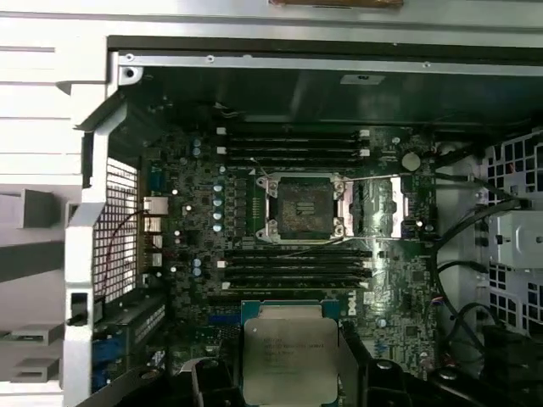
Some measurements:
What's the depth of the cpu @ (288, 351) in this frame? Answer in inches. 5.9 inches.
I need to know if the spot at pixel (97, 120) is closer than 3 inches to the camera. (yes/no) No.
Estimate depth: the spot at pixel (354, 203). Answer in inches. 14.1 inches.
What's the depth of the spot at pixel (235, 55) in this frame? Answer in inches. 8.2 inches.
